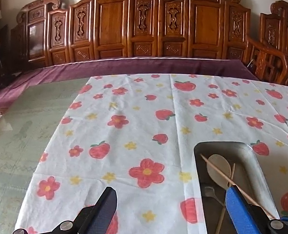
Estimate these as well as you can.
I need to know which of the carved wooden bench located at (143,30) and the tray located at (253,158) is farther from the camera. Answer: My answer is the carved wooden bench.
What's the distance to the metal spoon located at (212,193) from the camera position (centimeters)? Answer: The camera is 28.4 centimeters from the metal spoon located at (212,193).
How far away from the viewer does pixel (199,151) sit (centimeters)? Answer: 32.5 centimeters or so.
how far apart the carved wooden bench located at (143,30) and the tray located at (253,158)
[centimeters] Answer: That's roughly 121.1 centimeters.
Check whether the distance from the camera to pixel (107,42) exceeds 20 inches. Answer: yes
